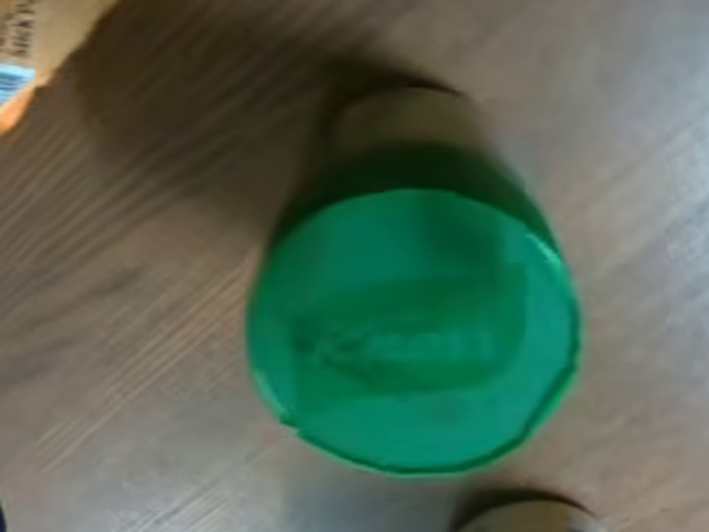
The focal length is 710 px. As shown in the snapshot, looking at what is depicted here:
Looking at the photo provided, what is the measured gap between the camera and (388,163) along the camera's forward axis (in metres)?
0.13

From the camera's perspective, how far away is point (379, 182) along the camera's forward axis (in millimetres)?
127

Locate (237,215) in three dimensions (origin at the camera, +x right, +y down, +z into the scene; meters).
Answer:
(-0.036, -0.016, 0.220)

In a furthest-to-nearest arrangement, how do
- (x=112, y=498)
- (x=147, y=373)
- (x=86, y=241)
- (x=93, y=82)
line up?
(x=112, y=498), (x=147, y=373), (x=86, y=241), (x=93, y=82)

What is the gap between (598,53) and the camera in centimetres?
19.0

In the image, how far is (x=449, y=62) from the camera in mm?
195

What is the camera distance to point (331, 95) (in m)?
0.20

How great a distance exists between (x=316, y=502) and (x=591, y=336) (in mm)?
119

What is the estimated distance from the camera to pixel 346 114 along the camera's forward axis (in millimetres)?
193

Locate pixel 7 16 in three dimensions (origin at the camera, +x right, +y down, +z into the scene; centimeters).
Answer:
(-7.7, -5.6, 15.7)

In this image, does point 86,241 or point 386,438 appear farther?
point 86,241

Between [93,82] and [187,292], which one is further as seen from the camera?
[187,292]

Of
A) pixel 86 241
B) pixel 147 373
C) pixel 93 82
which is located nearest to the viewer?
pixel 93 82

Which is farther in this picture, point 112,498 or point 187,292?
point 112,498

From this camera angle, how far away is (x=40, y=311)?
24.1 centimetres

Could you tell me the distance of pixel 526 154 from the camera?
205 mm

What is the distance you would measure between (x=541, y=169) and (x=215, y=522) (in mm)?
181

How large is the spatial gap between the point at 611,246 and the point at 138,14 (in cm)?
15.4

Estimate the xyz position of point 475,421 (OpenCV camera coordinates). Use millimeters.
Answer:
(25, 31, 145)

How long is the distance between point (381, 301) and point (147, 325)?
0.427ft

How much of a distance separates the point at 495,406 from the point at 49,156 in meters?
0.15

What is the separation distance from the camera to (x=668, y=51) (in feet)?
0.62

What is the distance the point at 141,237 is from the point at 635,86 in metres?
0.15
